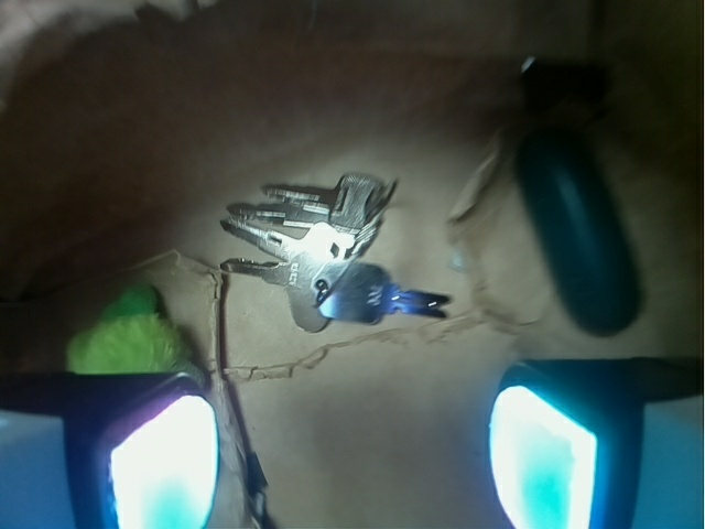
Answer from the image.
Is the dark green oblong case at (578, 231) less than 300 mm from the camera? (Y/N)
Y
Which of the green plush at (126, 332) and the silver keys at (321, 247) is at the front, depth-wise? Tell me briefly.
The green plush is closest.
What's the depth to point (366, 456)? I need it in millimetres. Tell me briefly.
That's 134 mm.
Is point (295, 191) located more distant from the camera compared to point (97, 94)? (Y/N)
Y
Can you tell me which is farther away, point (165, 216) or point (317, 41)? Tell me briefly.
Point (165, 216) is further.
How far is point (592, 332) from where the picture was taken? I need it in millimetres. Tell me briefly.
About 124 mm from the camera.
